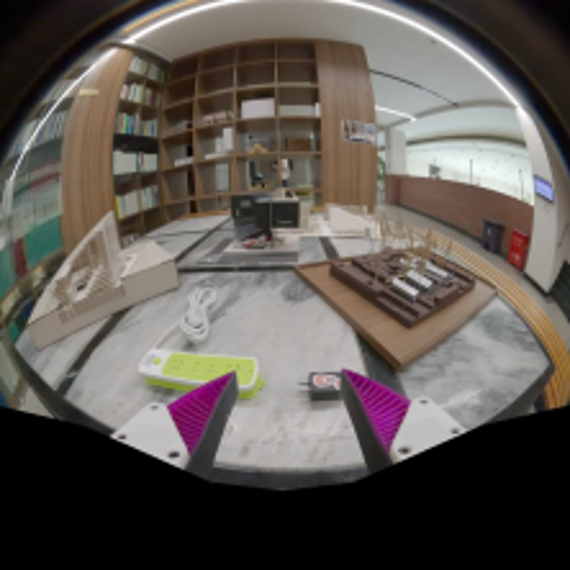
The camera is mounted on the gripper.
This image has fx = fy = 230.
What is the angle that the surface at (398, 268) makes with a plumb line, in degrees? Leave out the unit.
89
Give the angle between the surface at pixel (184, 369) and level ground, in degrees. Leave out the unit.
1
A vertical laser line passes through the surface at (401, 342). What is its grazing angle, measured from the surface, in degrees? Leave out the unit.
90
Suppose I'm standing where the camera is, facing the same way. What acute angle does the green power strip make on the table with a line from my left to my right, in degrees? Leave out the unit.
1
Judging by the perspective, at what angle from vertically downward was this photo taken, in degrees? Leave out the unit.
63
